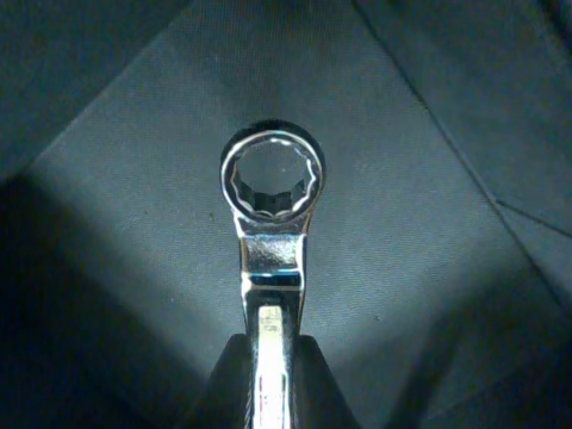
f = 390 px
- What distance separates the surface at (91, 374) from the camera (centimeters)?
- About 17.1cm from the camera.
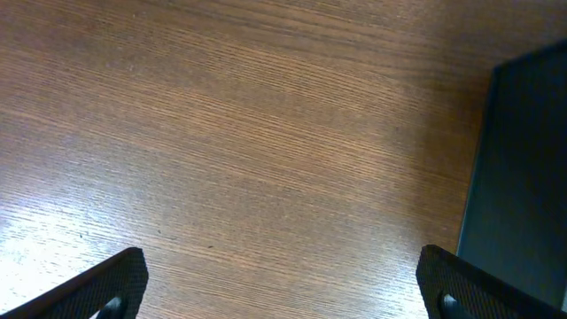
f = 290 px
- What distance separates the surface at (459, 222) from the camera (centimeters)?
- About 22.4cm from the camera.
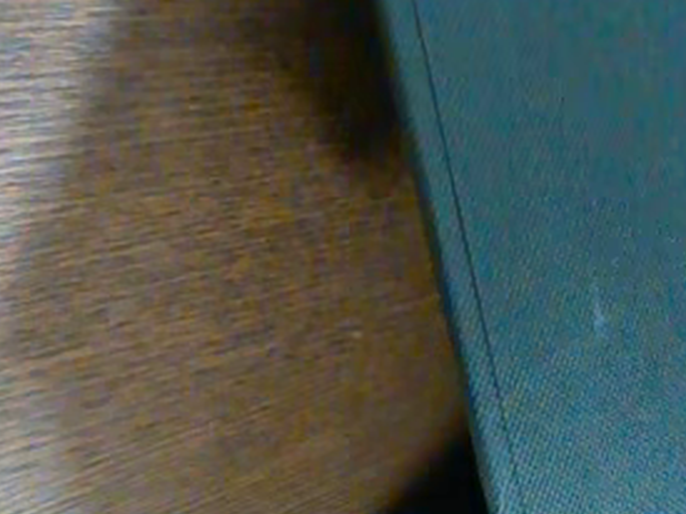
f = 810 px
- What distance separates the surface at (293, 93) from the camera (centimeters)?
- About 12.4cm from the camera.
